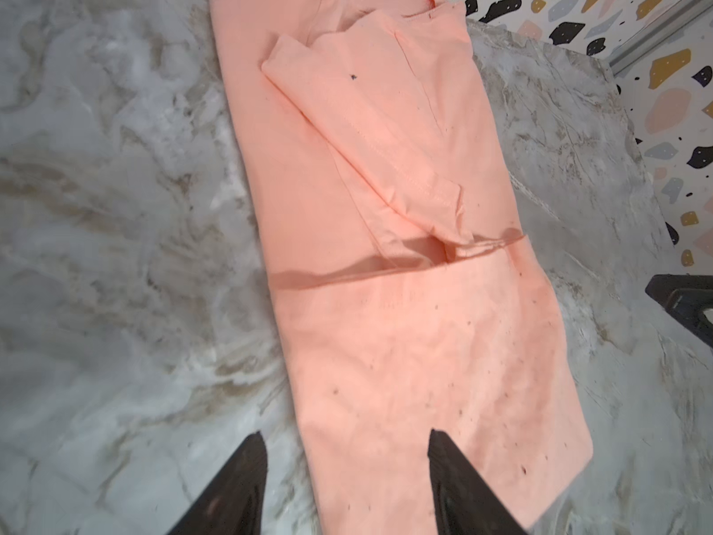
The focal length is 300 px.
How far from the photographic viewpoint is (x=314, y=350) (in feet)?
0.588

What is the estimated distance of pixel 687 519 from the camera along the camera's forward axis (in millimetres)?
335

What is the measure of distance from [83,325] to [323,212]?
15.0 centimetres

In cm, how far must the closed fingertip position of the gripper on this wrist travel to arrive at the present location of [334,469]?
10.3

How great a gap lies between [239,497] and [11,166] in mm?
192

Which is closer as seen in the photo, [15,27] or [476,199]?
[15,27]

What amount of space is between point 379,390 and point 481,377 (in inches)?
3.79

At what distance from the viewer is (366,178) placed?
0.241 m

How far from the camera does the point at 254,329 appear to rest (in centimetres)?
18.1

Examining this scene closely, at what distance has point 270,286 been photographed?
0.612ft

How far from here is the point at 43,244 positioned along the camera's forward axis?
0.147 meters

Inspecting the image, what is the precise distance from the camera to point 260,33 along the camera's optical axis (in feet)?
0.751

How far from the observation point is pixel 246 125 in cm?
20.8

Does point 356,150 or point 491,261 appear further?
point 491,261

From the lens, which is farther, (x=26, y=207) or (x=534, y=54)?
(x=534, y=54)

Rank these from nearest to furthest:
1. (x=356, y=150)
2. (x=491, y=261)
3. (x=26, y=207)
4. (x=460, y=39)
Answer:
(x=26, y=207)
(x=356, y=150)
(x=491, y=261)
(x=460, y=39)

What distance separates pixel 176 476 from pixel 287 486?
0.060 metres

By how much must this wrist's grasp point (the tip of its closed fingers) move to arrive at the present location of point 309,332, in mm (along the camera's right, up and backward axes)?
(-26, 17, -88)

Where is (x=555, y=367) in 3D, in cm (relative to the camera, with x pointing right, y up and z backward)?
(17.4, -8.3, -26.5)

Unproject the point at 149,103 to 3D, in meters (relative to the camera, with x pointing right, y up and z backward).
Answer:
(-0.127, 0.094, -0.185)

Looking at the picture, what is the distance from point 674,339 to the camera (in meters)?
0.413

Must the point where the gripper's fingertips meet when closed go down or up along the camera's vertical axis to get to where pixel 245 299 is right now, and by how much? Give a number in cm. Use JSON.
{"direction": "up", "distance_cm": 3.6}

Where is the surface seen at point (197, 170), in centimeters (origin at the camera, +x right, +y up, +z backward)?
(-10.0, 5.6, -18.8)

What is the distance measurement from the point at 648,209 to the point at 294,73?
0.551 m

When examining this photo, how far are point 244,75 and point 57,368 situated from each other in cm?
19.6

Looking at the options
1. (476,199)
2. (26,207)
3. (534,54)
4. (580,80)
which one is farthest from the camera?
(580,80)

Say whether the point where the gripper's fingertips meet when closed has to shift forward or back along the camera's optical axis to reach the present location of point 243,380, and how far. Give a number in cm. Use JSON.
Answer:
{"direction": "forward", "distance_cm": 8.0}
